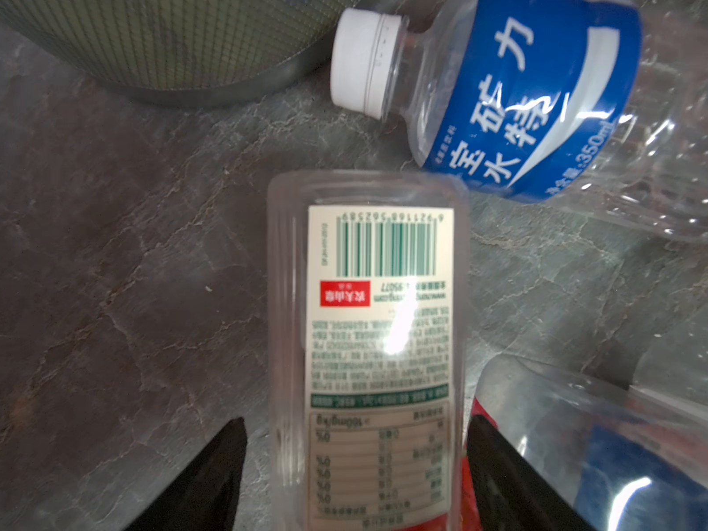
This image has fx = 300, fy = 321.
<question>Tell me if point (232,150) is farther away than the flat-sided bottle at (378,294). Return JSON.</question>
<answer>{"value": true}</answer>
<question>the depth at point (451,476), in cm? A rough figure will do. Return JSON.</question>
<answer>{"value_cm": 8}</answer>
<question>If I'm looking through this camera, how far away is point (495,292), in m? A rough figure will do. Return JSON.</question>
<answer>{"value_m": 0.14}</answer>
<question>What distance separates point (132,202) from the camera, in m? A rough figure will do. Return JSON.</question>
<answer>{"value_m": 0.15}</answer>
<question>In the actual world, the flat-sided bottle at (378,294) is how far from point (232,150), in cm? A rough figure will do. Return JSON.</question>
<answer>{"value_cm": 11}</answer>
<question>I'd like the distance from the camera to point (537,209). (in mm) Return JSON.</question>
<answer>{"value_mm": 142}</answer>
